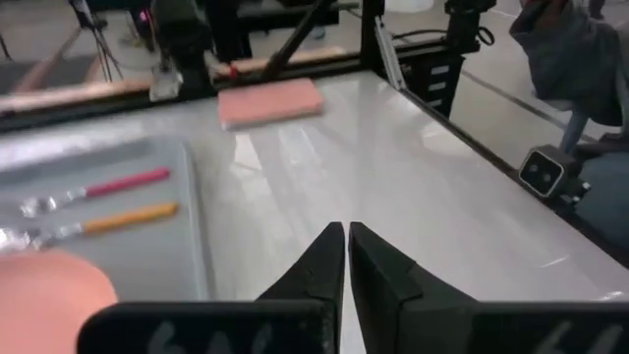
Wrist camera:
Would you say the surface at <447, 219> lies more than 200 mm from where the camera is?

yes

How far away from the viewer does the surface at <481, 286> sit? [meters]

roughly 0.317 m

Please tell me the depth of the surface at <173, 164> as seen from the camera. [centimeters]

roughly 48.1 cm

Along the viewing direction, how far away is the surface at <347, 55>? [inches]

roughly 29.2 in

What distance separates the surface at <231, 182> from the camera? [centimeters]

roughly 47.3 cm

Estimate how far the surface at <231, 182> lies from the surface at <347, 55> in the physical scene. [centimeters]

roughly 44.5 cm

